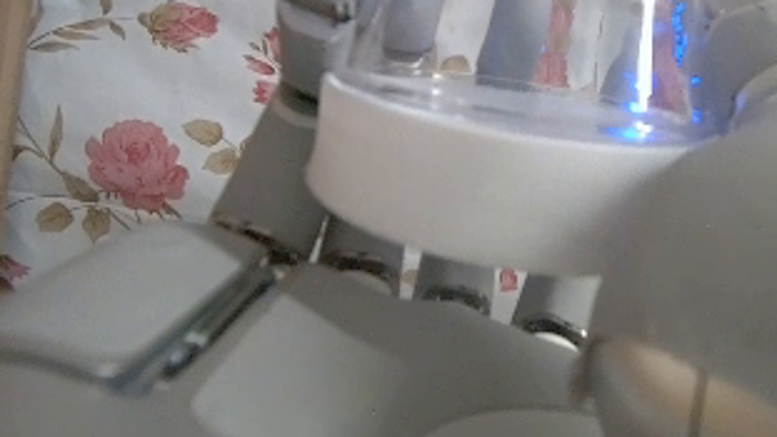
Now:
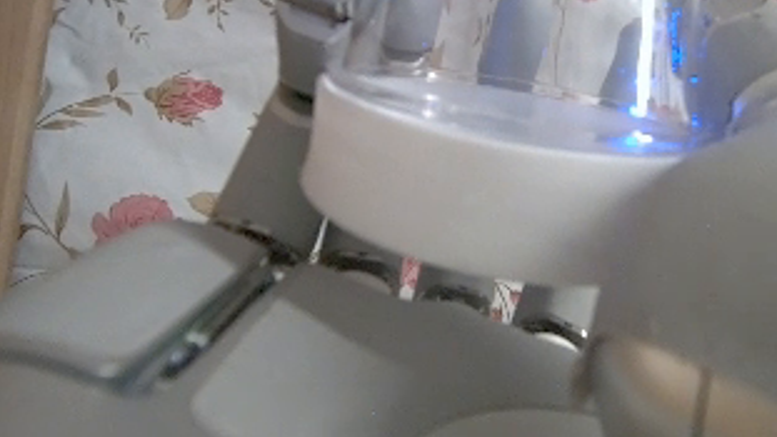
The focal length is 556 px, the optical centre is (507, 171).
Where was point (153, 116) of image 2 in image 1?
[147, 41]
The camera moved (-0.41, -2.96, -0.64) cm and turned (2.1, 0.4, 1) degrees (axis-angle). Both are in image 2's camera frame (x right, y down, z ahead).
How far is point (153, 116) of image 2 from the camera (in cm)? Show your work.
Same point in image 1: (147, 41)
Lens distortion: small, but non-square pixels can throw off triangulation
Estimated depth ≈ 40.6 cm
